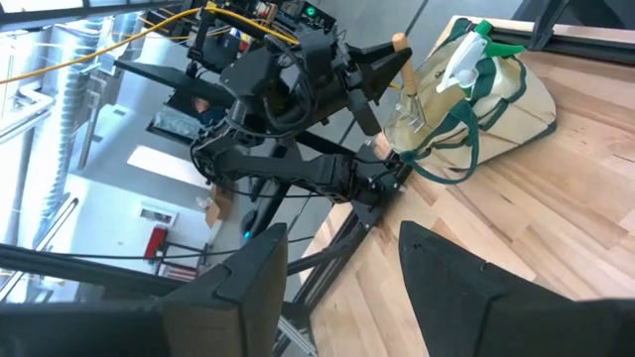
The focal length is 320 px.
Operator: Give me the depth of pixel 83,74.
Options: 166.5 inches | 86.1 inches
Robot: 166.5 inches
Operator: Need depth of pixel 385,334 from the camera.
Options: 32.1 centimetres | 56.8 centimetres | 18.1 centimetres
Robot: 56.8 centimetres
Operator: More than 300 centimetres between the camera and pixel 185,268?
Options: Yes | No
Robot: Yes
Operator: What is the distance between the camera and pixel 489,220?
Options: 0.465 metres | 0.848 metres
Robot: 0.465 metres
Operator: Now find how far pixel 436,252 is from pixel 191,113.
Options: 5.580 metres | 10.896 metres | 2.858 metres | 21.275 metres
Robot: 5.580 metres
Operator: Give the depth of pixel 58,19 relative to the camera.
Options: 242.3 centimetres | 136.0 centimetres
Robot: 242.3 centimetres
